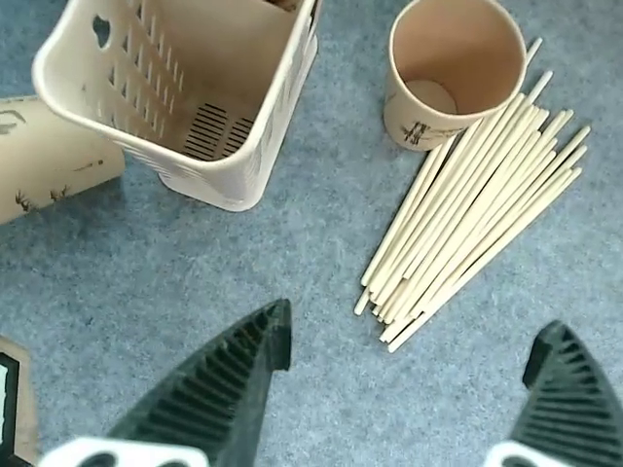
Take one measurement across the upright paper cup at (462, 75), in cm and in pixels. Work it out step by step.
True size ~ 7.1 cm
Opposite edges: (387, 75), (524, 75)
Size in the image = 524 - 387 = 137 px
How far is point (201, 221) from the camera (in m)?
0.30
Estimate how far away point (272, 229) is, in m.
0.30
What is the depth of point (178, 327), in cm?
29.1
